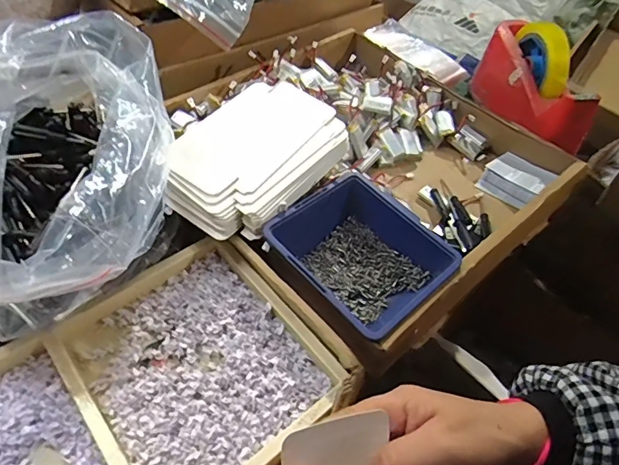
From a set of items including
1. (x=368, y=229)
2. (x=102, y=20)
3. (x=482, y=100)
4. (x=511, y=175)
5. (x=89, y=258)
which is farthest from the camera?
(x=482, y=100)

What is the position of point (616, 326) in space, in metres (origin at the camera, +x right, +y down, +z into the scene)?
(0.552, 0.169, 0.803)

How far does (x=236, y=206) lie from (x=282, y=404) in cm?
16.4

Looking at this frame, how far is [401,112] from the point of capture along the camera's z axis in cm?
56.5

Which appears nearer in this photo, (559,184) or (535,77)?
(559,184)

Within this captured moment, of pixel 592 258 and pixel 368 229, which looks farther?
pixel 592 258

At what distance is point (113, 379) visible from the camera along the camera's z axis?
1.199 ft

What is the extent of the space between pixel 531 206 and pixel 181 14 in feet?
1.369

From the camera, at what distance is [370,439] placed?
28.3 centimetres

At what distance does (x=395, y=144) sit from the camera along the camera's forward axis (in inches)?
21.37

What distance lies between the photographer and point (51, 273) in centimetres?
31.7

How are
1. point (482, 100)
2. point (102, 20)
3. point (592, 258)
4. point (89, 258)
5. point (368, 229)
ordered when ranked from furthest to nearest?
point (592, 258), point (482, 100), point (368, 229), point (102, 20), point (89, 258)

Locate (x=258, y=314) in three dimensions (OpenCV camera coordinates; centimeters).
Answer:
(-4.4, 7.1, 40.1)

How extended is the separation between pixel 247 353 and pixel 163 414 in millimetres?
74

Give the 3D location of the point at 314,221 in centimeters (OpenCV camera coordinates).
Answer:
(0.5, -1.2, 49.3)

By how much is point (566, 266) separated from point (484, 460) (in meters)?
0.666

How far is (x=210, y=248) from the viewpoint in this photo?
440 millimetres

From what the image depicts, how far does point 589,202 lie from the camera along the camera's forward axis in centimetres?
78.4

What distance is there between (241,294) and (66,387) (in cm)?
14.6

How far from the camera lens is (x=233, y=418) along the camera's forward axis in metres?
0.352

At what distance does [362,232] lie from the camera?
1.504ft

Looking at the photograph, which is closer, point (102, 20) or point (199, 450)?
point (199, 450)

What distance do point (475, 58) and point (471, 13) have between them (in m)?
0.133
